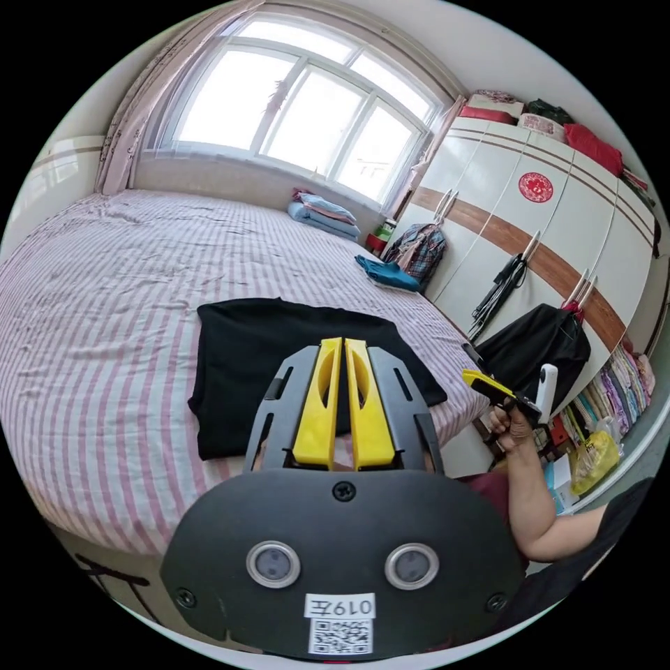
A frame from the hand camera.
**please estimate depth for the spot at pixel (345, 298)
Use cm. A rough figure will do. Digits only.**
86

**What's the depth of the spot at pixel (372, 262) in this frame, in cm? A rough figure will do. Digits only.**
136

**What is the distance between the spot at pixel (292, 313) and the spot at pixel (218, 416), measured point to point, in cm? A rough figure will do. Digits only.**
37

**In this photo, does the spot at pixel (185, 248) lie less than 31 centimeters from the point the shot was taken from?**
No.

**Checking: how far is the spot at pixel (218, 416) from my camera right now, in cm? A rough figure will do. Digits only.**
28

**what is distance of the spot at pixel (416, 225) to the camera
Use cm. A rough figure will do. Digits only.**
216

